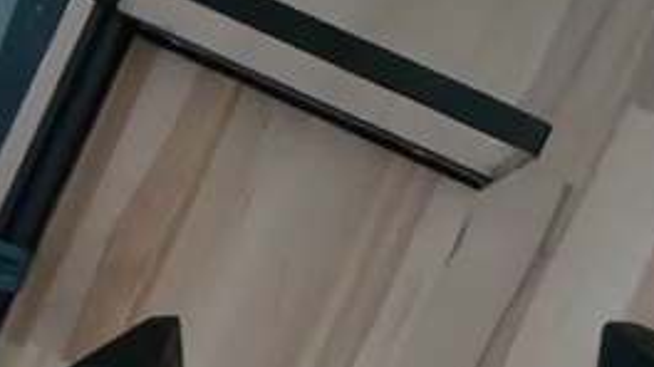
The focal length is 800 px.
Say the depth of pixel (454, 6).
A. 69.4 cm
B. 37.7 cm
B. 37.7 cm
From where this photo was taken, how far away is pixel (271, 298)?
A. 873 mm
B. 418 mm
B. 418 mm
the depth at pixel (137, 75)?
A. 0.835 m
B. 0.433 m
B. 0.433 m
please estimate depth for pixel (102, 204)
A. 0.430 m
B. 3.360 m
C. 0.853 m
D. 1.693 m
A. 0.430 m
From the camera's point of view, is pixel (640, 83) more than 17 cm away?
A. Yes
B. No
A. Yes
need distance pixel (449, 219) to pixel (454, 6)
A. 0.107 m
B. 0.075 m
A. 0.107 m
